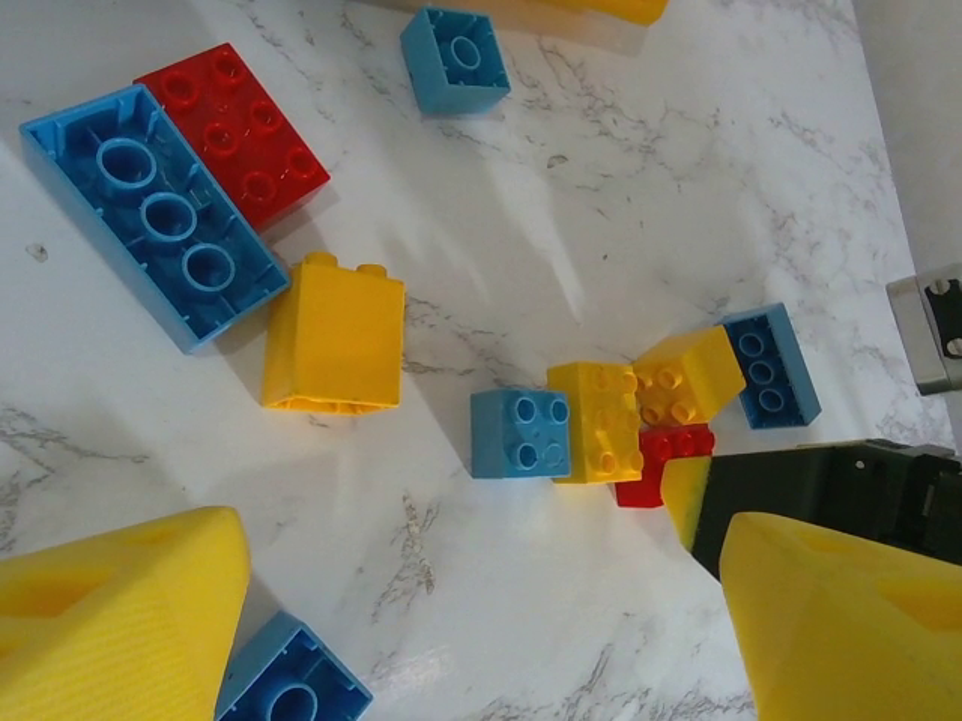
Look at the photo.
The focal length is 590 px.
**From the camera's view, which side of the blue oblong lego at 108,156 faces away from the yellow lego at 335,334, right or left, so a sideways reach there won't hit the yellow lego at 335,334?**
left

**Would rotating the camera to the right push the yellow lego at 335,334 further from the centre of view?**
yes

**Drawing a vertical line through the yellow brick at 689,376, how many of the blue oblong lego at 108,156 and the yellow brick at 689,376 lie strictly to its right in the picture: one or none?**
none

**If a wipe transition reveals the image starting from the right edge, is the gripper revealed after or before the yellow brick at 689,376?**
after

